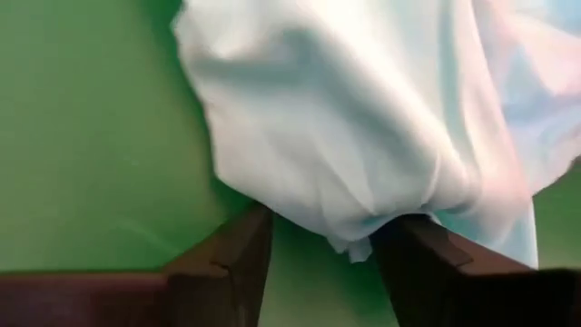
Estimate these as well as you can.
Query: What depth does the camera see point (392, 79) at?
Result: Estimated at 0.081 meters.
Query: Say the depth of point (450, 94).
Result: Point (450, 94) sits about 0.085 meters away.
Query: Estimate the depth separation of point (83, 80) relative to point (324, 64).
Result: Point (83, 80) sits 0.021 meters further back.
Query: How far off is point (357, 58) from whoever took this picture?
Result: It's roughly 0.079 meters from the lens.
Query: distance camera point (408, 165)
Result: Estimated at 0.078 meters.
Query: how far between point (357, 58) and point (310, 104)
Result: 0.018 meters or so.
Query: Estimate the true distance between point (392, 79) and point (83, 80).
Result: Estimated: 0.103 meters.
